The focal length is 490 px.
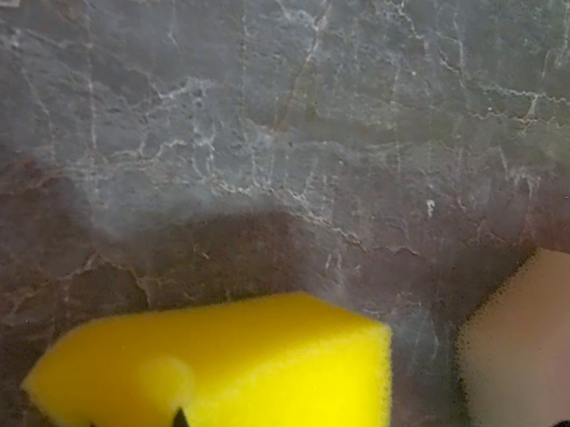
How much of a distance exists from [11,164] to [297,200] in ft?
0.277

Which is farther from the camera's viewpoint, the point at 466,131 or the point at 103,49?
the point at 466,131

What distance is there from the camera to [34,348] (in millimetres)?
103

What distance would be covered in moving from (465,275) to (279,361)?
129mm

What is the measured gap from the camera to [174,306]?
12.8cm

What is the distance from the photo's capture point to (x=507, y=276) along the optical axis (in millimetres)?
239

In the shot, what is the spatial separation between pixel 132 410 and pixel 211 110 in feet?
0.235

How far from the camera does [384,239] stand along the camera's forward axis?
0.182m

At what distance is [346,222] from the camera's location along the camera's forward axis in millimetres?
168

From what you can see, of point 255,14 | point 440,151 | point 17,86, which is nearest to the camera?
point 17,86

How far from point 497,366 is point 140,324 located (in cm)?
14.8

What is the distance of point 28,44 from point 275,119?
72 mm

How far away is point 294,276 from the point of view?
15.6cm

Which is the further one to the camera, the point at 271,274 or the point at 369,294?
the point at 369,294

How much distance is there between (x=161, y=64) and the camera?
0.115 meters

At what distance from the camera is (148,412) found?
8.5 centimetres

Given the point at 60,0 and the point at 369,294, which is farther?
the point at 369,294

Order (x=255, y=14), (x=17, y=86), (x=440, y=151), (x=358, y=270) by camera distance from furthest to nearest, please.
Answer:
(x=440, y=151) > (x=358, y=270) > (x=255, y=14) > (x=17, y=86)

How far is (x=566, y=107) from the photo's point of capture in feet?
0.843

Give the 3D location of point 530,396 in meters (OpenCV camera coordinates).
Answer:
(0.081, 0.058, 0.215)

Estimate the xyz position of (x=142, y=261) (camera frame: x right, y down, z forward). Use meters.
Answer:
(-0.035, 0.011, 0.119)

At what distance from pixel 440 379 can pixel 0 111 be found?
7.22 inches

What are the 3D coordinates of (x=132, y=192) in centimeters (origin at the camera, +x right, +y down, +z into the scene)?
(-3.7, -0.4, 11.5)
